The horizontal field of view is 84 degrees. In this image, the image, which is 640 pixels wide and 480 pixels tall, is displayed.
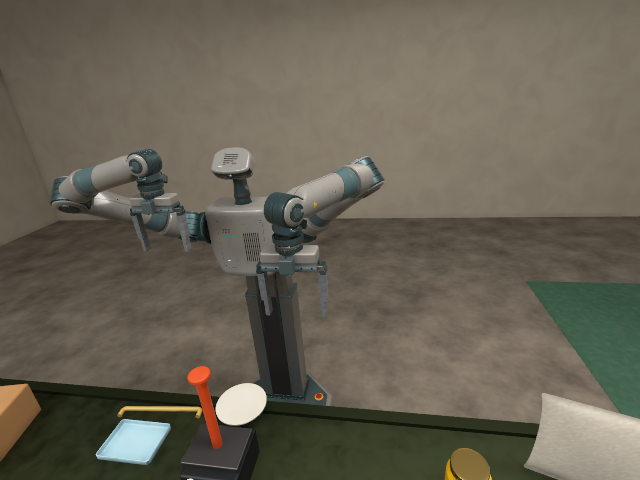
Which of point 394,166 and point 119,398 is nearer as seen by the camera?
point 119,398

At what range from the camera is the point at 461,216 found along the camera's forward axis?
4.978 meters

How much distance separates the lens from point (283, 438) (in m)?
1.106

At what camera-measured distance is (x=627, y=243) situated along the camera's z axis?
12.927 feet

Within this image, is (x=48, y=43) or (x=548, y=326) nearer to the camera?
(x=548, y=326)

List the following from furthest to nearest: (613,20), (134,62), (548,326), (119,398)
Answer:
(134,62)
(613,20)
(548,326)
(119,398)

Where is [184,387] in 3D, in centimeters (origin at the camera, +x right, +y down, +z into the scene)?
(-93.5, 101.8, 243.4)

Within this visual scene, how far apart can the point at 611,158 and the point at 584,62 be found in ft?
4.041

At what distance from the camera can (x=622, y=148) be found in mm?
4323

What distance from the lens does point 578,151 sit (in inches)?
173.70

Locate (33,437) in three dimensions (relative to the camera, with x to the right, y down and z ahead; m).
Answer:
(-0.950, 0.655, 1.170)

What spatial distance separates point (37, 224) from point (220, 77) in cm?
390.6

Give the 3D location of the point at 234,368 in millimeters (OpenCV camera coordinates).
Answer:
(-623, 936, 2569)

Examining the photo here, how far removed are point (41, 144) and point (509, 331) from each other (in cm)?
686.8

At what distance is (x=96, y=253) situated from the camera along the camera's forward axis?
15.341 feet

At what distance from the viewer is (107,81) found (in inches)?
196.25

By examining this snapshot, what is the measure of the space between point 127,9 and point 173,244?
3.089 metres

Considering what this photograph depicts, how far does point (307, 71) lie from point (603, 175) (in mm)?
3991

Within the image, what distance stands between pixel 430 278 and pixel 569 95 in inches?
113.15

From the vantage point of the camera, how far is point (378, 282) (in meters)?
3.531

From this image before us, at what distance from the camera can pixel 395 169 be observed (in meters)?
4.855

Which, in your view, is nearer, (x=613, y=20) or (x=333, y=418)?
(x=333, y=418)

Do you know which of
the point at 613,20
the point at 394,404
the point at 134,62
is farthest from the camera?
the point at 134,62
